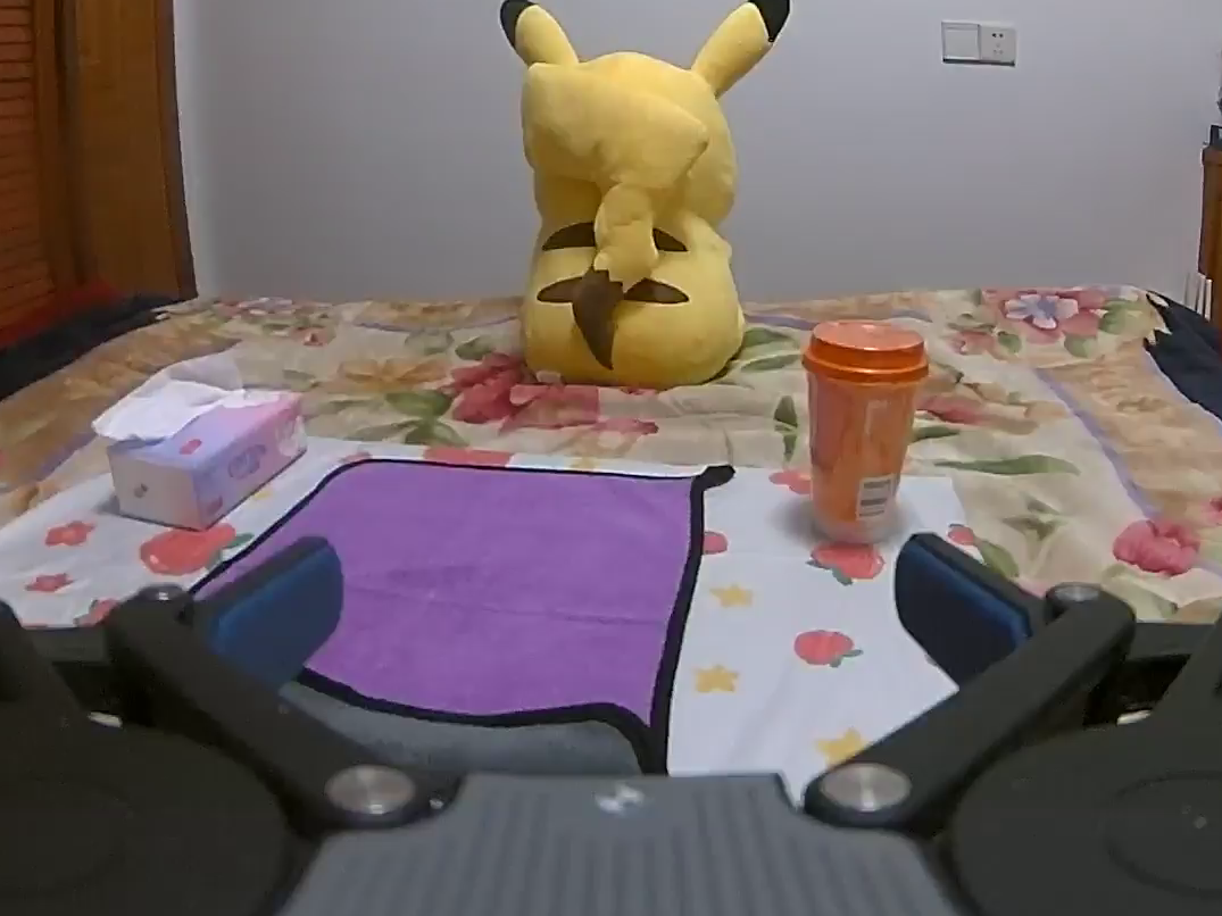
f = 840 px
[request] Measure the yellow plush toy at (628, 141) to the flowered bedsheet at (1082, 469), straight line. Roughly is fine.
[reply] About 522 mm.
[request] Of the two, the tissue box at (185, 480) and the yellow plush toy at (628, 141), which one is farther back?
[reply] The yellow plush toy.
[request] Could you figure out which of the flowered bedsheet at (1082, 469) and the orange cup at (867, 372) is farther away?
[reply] The flowered bedsheet.
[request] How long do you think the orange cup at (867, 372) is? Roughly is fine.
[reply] About 144 mm.
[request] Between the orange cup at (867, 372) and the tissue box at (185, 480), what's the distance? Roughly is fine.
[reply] About 465 mm.
